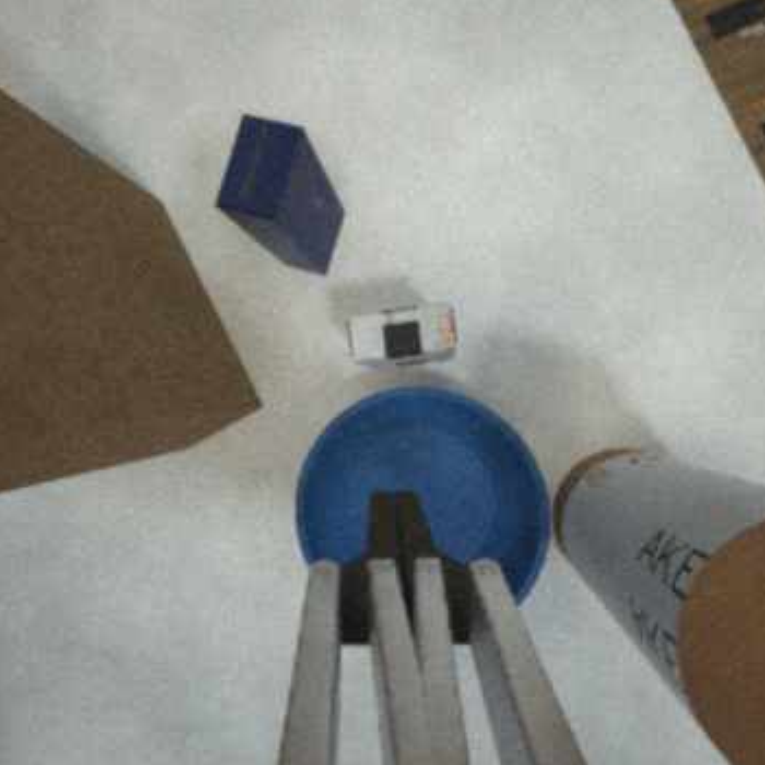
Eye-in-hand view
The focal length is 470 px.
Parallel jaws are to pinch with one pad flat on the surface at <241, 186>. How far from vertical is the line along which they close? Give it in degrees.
0
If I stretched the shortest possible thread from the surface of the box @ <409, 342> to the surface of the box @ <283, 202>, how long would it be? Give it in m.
0.037
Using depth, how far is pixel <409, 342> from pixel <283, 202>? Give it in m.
0.064
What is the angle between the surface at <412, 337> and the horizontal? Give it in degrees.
0
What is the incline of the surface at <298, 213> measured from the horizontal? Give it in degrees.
90
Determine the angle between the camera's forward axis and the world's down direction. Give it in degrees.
6
